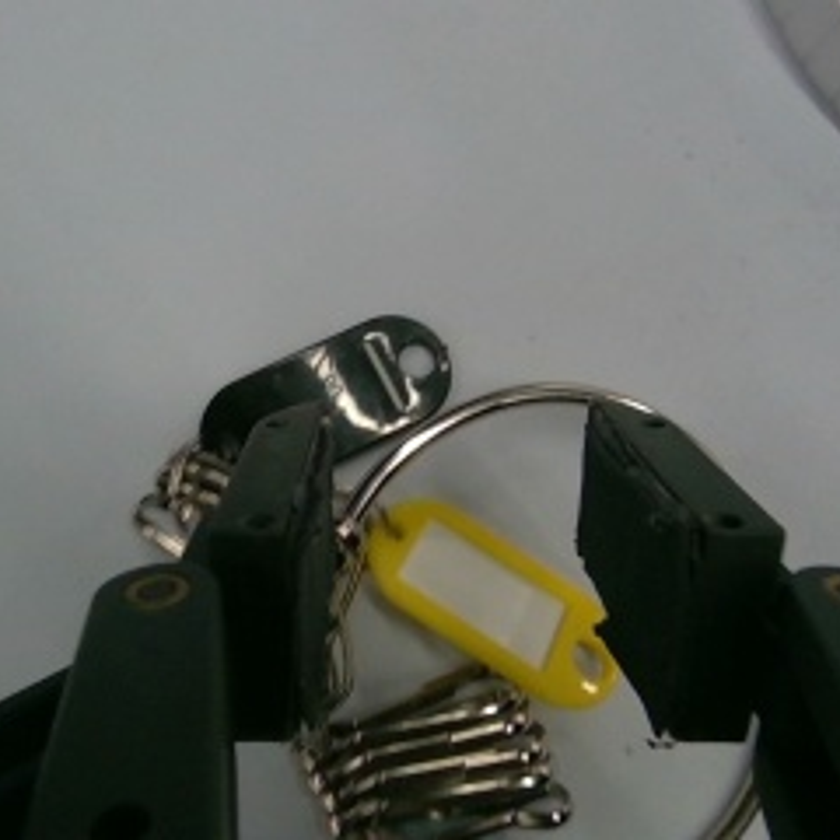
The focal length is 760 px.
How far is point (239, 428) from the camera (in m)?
0.137
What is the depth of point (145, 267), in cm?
14.5
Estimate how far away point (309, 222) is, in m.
0.148
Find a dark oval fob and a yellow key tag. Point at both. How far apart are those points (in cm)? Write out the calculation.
Dark oval fob: pixel (344, 390), depth ≈ 14.0 cm
Yellow key tag: pixel (495, 596), depth ≈ 13.1 cm
Gap across the image ≈ 4.5 cm
Depth gap = 14.0 - 13.1 = 0.9 cm
Straight-line distance = √(gap across the image² + depth gap²) = √(4.5² + 0.9²) = 4.6 cm
